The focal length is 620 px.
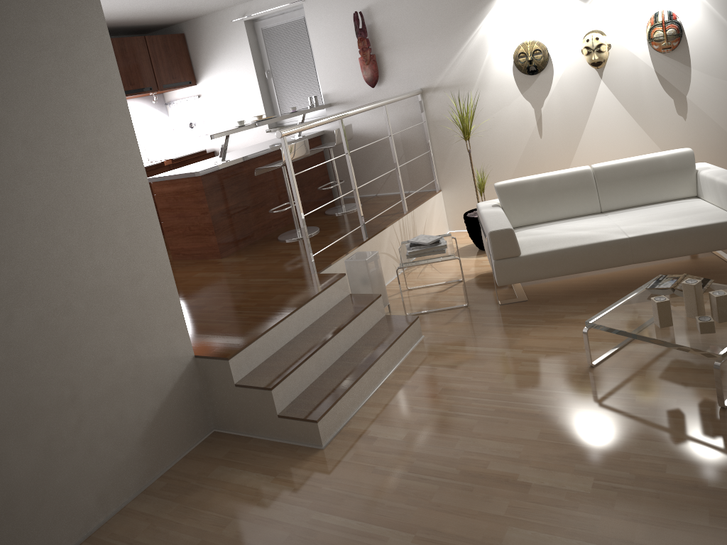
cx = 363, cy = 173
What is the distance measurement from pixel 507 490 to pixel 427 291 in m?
2.39

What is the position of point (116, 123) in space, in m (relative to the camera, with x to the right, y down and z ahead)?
(-1.24, -0.25, 3.13)

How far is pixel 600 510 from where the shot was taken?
7.61ft

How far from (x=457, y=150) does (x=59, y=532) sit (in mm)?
4494

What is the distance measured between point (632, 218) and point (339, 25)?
354 cm

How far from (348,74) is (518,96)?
1828 millimetres

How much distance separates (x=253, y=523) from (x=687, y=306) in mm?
2286

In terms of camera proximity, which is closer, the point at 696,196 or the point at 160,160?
the point at 696,196

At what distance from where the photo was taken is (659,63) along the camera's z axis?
5086 millimetres

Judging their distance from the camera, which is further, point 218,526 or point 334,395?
point 334,395

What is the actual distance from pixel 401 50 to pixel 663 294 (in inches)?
142

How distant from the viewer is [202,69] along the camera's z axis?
24.8ft

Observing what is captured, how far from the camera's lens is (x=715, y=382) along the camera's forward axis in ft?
8.97

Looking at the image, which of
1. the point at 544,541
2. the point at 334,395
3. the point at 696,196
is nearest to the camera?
the point at 544,541

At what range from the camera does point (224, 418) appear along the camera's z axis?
11.2ft

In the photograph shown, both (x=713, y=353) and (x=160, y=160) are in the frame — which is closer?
(x=713, y=353)

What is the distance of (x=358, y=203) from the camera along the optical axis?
16.4 ft

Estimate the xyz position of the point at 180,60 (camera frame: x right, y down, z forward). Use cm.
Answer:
(-219, -135, 745)

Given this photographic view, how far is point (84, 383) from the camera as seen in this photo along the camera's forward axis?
2849mm

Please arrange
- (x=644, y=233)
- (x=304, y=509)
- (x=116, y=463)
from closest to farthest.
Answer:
(x=304, y=509) → (x=116, y=463) → (x=644, y=233)

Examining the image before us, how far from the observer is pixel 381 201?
6.39 metres

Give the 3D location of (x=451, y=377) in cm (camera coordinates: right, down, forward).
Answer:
(50, 115, 350)

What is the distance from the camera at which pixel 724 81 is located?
16.0 ft
